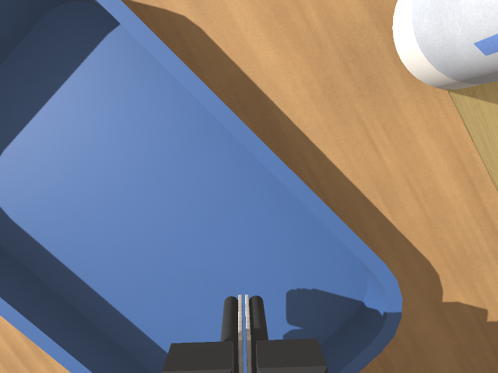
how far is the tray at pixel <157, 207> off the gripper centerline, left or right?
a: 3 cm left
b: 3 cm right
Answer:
a
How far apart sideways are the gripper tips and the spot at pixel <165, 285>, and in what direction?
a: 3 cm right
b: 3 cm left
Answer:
b
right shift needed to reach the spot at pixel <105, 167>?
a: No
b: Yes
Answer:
a
